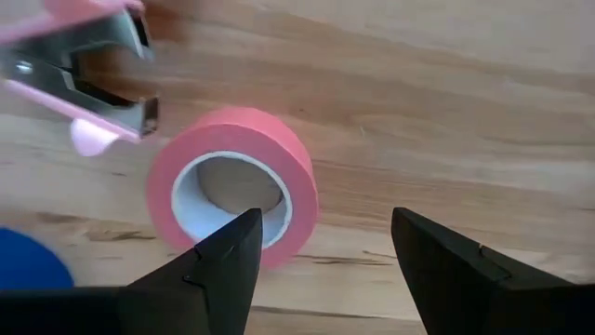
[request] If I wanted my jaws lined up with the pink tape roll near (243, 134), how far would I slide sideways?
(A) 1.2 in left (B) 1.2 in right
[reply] A
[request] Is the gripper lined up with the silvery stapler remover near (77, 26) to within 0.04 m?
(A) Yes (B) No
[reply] B
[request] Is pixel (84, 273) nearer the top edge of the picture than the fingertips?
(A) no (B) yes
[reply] A
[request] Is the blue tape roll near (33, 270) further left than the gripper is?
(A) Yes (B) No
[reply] A
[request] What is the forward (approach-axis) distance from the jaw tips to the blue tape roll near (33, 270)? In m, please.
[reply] 0.015 m
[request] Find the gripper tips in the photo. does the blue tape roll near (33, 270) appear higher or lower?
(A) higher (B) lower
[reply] B
